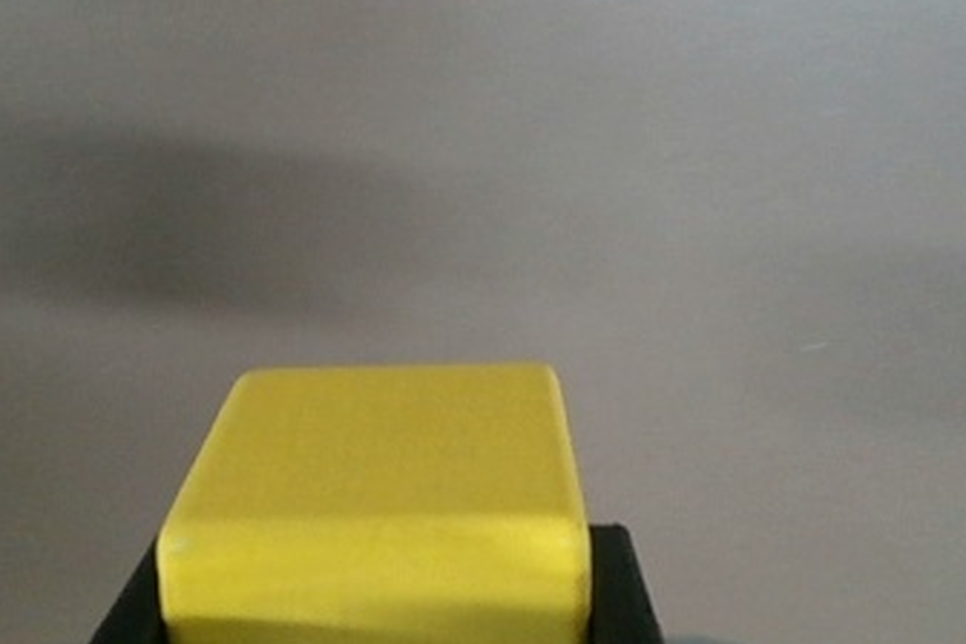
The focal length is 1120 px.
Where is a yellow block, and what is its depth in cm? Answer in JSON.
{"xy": [378, 544], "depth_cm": 12.9}
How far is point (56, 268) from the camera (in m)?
0.34
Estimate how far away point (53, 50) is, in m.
0.33
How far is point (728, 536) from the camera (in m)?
0.36
